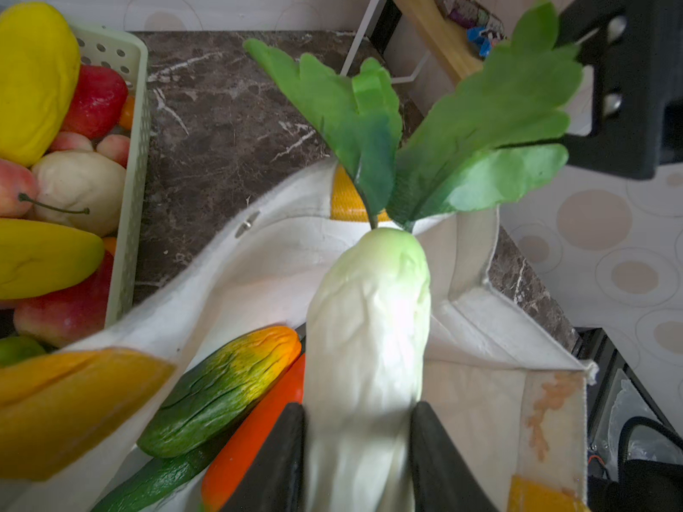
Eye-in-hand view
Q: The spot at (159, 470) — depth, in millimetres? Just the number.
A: 210
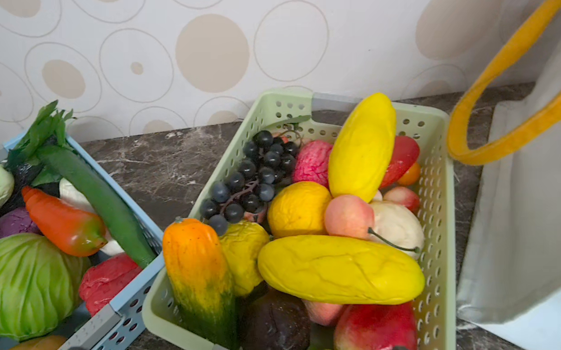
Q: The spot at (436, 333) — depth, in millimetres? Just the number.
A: 224
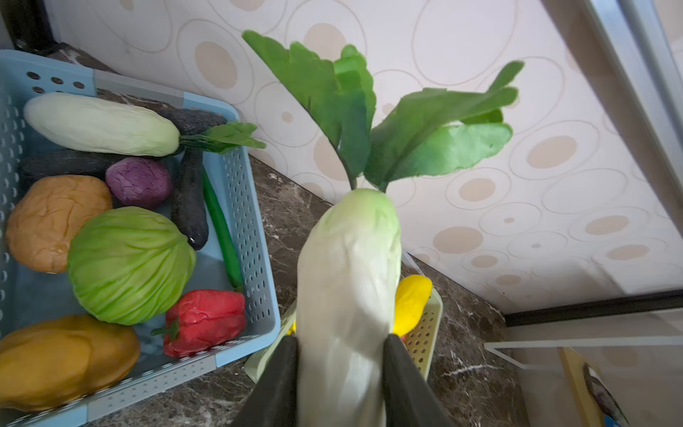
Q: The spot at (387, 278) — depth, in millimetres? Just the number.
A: 88
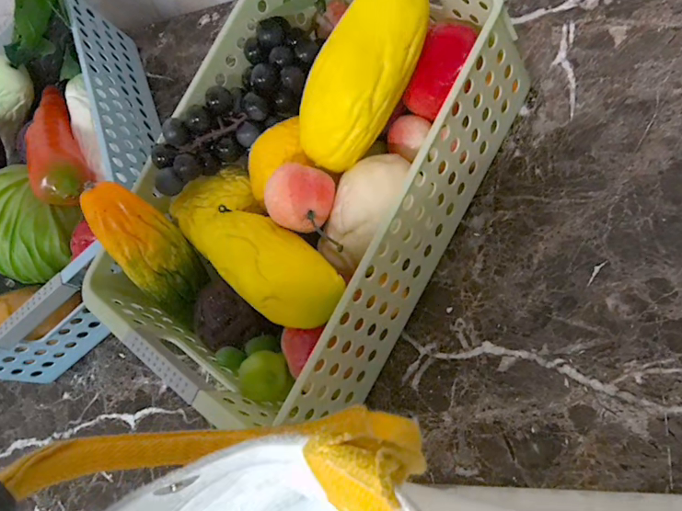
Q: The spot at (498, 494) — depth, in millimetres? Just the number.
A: 346
